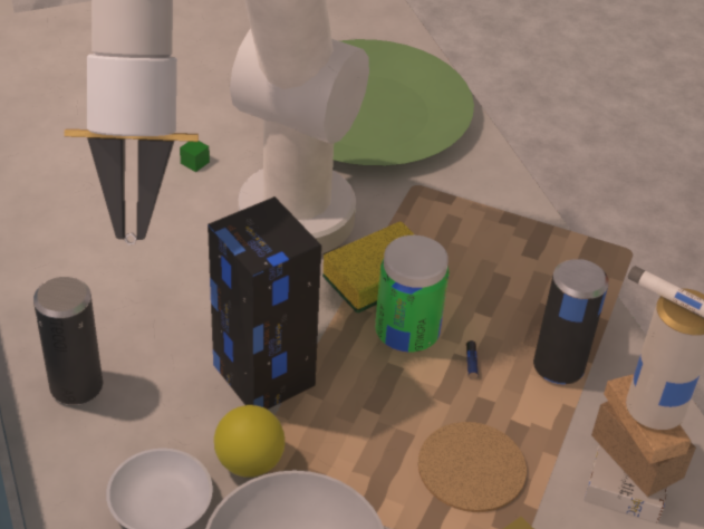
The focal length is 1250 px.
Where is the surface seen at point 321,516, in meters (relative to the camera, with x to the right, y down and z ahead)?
(-0.027, 0.229, 1.140)

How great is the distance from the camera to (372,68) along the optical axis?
164.7cm

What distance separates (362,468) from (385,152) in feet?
1.533

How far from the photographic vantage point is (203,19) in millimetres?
1724

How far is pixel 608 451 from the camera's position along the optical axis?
118.8cm

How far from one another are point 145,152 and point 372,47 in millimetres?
662

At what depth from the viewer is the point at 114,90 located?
1.024 metres

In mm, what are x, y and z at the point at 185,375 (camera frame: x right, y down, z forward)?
(-168, 112, 1266)

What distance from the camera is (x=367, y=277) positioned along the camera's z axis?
4.369ft

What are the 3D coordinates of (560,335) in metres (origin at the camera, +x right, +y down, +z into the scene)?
(0.204, 0.069, 1.231)

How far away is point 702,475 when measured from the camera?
1.210 meters

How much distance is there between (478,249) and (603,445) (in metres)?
0.310

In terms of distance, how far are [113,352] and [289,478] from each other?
259 millimetres

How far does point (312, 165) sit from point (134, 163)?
27.2 cm

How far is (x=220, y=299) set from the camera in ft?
3.892

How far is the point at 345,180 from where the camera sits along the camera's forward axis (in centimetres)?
144.3

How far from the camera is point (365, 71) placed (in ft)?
4.303

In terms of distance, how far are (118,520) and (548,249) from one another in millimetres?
585
